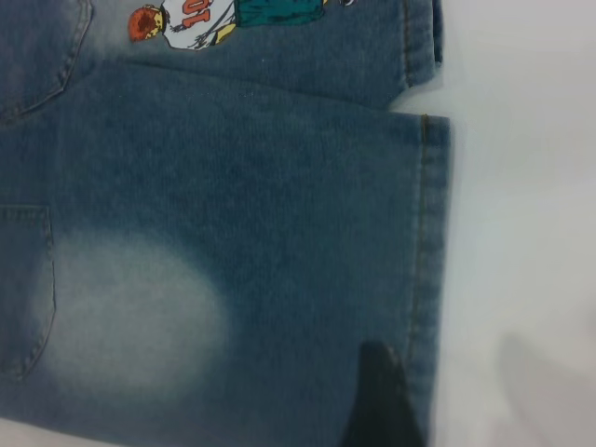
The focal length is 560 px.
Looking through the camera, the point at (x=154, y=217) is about 13.9 in away.
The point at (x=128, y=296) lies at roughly 14.0 in from the camera.
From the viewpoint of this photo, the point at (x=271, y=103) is 13.4 in away.
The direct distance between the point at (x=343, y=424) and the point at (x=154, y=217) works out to 6.5 in.
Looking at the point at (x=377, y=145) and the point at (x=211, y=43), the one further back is the point at (x=211, y=43).
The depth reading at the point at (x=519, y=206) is 11.7 in.
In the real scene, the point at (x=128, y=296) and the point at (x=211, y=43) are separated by 6.7 in, point to point.
